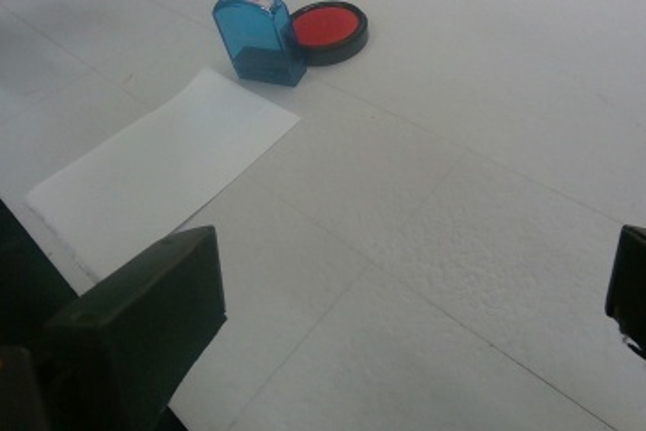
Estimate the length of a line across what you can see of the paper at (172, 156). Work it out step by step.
Real span ≈ 16.2 cm
Endpoints: (39, 245), (261, 97)
Span in the image = √((261 - 39)² + (245 - 97)²) = 267 px
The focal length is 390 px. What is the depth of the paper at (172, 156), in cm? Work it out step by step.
Distance from the camera = focal length × real span / span in the image = 390 × 16.2 / 267 = 23.7 cm
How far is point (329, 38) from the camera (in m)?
0.291
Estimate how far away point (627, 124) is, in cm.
23.2
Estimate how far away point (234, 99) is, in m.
0.281
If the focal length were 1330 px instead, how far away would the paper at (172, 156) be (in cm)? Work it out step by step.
Distance from the camera = focal length × real span / span in the image = 1330 × 16.2 / 267 = 80.7 cm
